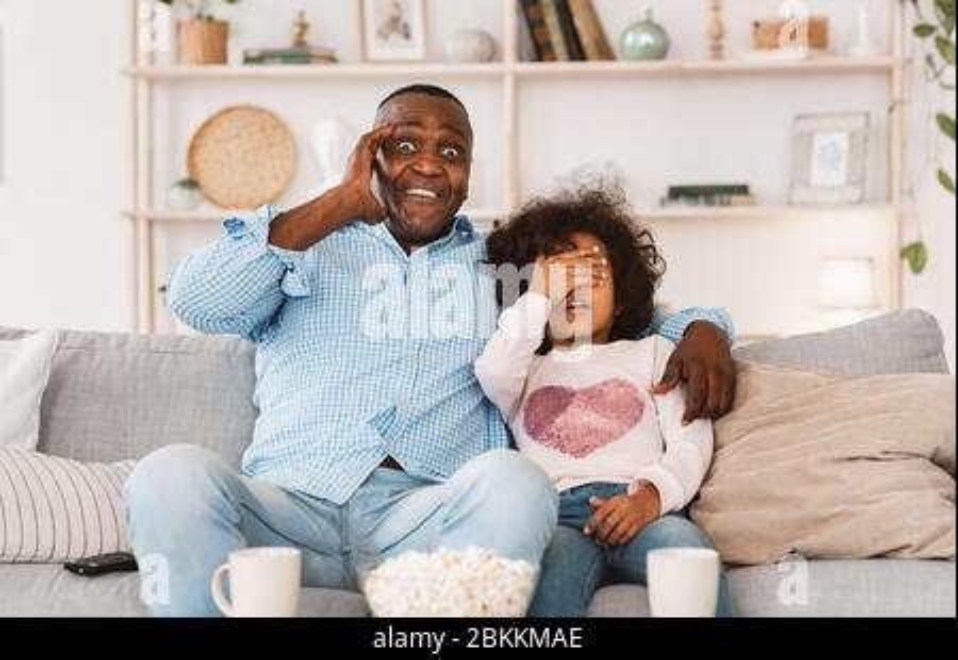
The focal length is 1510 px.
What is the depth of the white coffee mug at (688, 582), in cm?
151.4
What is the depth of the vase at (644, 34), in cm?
463.3
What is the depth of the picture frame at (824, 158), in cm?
469.9
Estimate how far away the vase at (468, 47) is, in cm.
470.7
